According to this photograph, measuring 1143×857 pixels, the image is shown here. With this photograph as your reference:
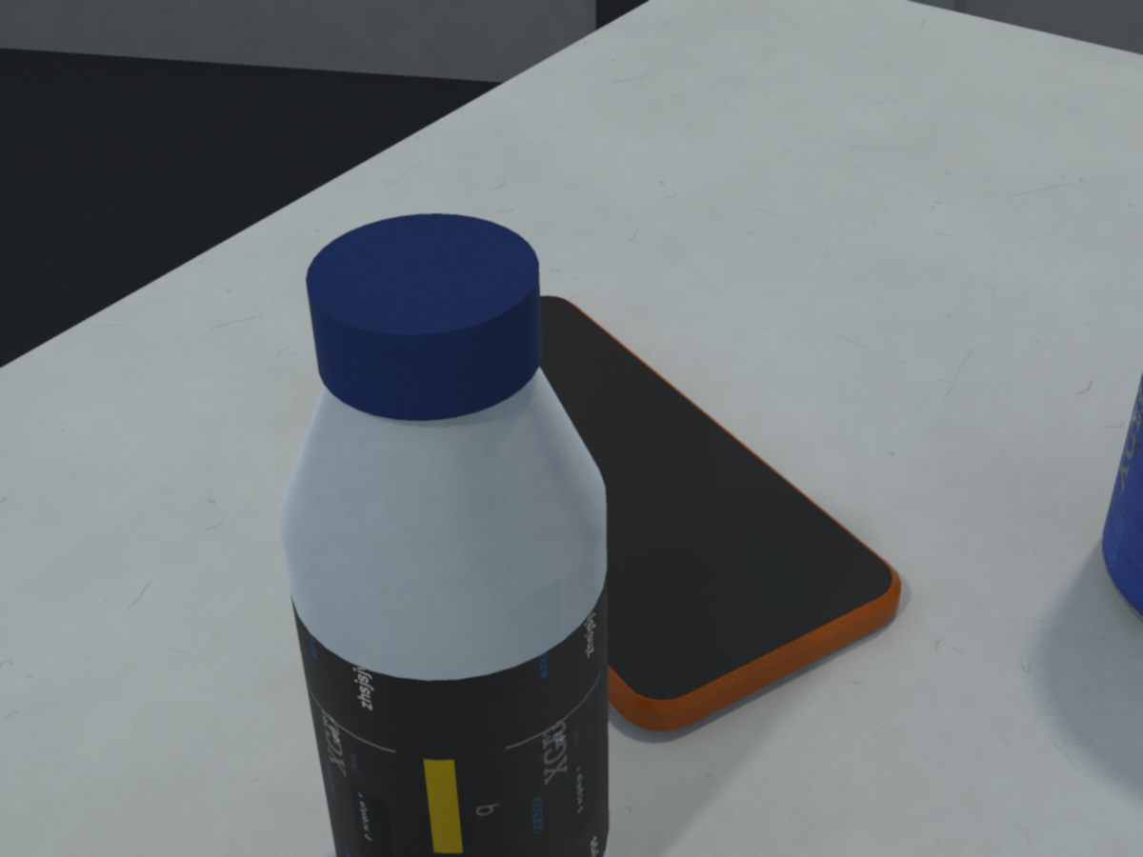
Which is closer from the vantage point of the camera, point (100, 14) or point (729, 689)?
point (729, 689)

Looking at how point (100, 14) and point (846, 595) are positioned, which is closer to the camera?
point (846, 595)

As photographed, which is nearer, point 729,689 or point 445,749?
point 445,749

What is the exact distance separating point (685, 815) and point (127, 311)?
22.7 centimetres

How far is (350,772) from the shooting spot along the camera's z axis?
23.1cm

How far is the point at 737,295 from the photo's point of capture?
0.428 m

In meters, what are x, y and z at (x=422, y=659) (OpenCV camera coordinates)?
(-0.020, 0.031, 0.209)

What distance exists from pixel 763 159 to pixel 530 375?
1.013 feet

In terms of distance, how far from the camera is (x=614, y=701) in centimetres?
30.3

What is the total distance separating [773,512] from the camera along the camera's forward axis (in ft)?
1.117

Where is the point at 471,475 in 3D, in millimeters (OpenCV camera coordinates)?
(-13, 6, 200)

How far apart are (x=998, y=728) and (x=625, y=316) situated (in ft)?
0.539

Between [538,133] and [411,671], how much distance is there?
327mm

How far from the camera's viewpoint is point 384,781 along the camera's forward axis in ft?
0.743

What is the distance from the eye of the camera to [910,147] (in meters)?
0.497

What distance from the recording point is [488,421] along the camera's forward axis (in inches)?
7.85

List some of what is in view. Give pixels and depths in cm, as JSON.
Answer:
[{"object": "bottle", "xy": [448, 555], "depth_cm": 20.2}]

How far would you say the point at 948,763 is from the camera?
29.4cm
